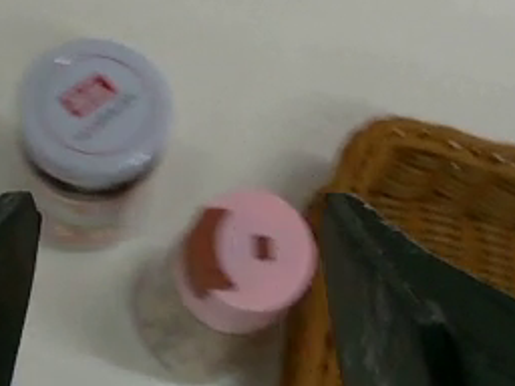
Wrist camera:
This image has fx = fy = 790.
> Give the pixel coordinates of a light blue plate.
Light blue plate not visible
> 60 mm wide hole, the pink-lidded jar located at (246, 260) pass or not
Yes
> Find the lilac-lidded jar. Give the pixel, then the depth in millimeters.
(91, 115), 309 mm
